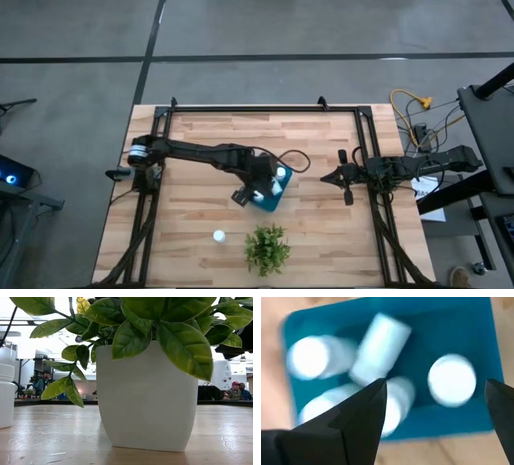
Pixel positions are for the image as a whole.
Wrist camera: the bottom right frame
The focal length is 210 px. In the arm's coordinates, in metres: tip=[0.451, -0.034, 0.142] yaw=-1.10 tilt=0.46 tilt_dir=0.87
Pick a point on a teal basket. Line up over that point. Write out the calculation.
Teal basket: pixel (468, 318)
Spot straight below the gripper: (444, 381)
Error right in the image ≈ 0.022 m
Error up in the image ≈ 0.064 m
Image right, in the arm's axes = (cos(yaw), sin(yaw)) = (cos(-1.10), sin(-1.10)) = (0.454, -0.891)
Image up, in the arm's axes = (-sin(yaw), cos(yaw)) = (0.891, 0.454)
Move = error right · image right + error up · image up = 0.022 · (0.454, -0.891) + 0.064 · (0.891, 0.454) = (0.067, 0.009) m
Target = tip + move = (0.451, -0.034) + (0.067, 0.009) = (0.518, -0.025) m
Distance to move = √(0.067² + 0.009²) = 0.068 m
Lined up already (within 0.02 m)? 0.068 ≥ 0.02, so no
